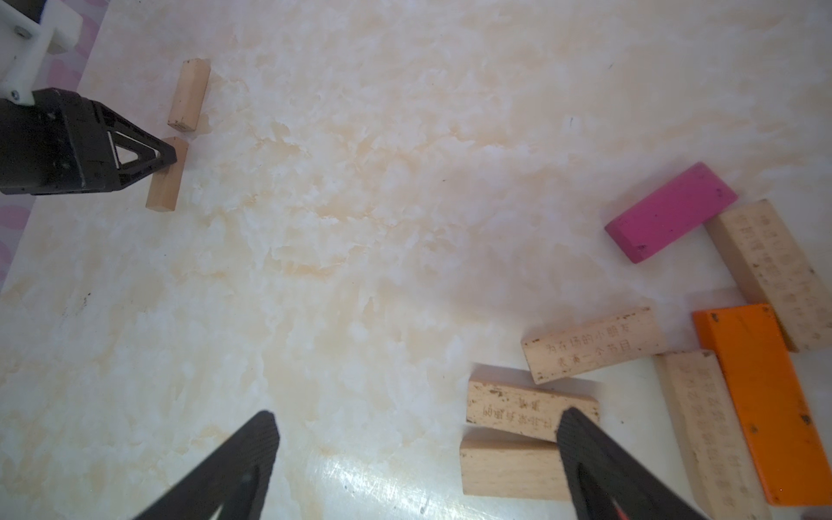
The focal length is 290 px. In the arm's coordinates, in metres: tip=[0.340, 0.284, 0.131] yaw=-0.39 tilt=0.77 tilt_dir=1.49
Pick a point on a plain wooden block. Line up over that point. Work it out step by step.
Plain wooden block: pixel (720, 470)
Spot straight below the gripper: (461, 383)
Gap right in the image ≈ 0.133 m
Gap up in the image ≈ -0.033 m
Image right, in the arm's axes = (cos(yaw), sin(yaw)) = (cos(-0.39), sin(-0.39)) = (0.925, -0.380)
Image up, in the arm's axes = (-sin(yaw), cos(yaw)) = (0.380, 0.925)
Move = gap right * image right + gap up * image up = 0.133 * (0.925, -0.380) + (-0.033) * (0.380, 0.925) = (0.110, -0.081) m
New position = tip + move = (0.340, 0.284) + (0.110, -0.081) = (0.450, 0.203) m
Length of the move = sqrt(0.110^2 + (-0.081)^2) = 0.137 m
Already lined up (within 0.02 m)? 0.137 >= 0.02, so no
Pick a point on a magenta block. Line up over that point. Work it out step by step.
Magenta block: pixel (691, 199)
Spot straight below the gripper: (461, 383)
Gap right in the image ≈ 0.142 m
Gap up in the image ≈ 0.104 m
Image right, in the arm's axes = (cos(yaw), sin(yaw)) = (cos(-0.39), sin(-0.39)) = (0.925, -0.380)
Image up, in the arm's axes = (-sin(yaw), cos(yaw)) = (0.380, 0.925)
Move = gap right * image right + gap up * image up = 0.142 * (0.925, -0.380) + 0.104 * (0.380, 0.925) = (0.171, 0.042) m
New position = tip + move = (0.340, 0.284) + (0.171, 0.042) = (0.511, 0.326) m
Length of the move = sqrt(0.171^2 + 0.042^2) = 0.176 m
Already lined up (within 0.02 m)? 0.176 >= 0.02, so no
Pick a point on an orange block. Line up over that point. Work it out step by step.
Orange block: pixel (741, 331)
Spot straight below the gripper: (461, 383)
Gap right in the image ≈ 0.153 m
Gap up in the image ≈ 0.032 m
Image right, in the arm's axes = (cos(yaw), sin(yaw)) = (cos(-0.39), sin(-0.39)) = (0.925, -0.380)
Image up, in the arm's axes = (-sin(yaw), cos(yaw)) = (0.380, 0.925)
Move = gap right * image right + gap up * image up = 0.153 * (0.925, -0.380) + 0.032 * (0.380, 0.925) = (0.154, -0.029) m
New position = tip + move = (0.340, 0.284) + (0.154, -0.029) = (0.494, 0.255) m
Length of the move = sqrt(0.154^2 + (-0.029)^2) = 0.157 m
Already lined up (within 0.02 m)? 0.157 >= 0.02, so no
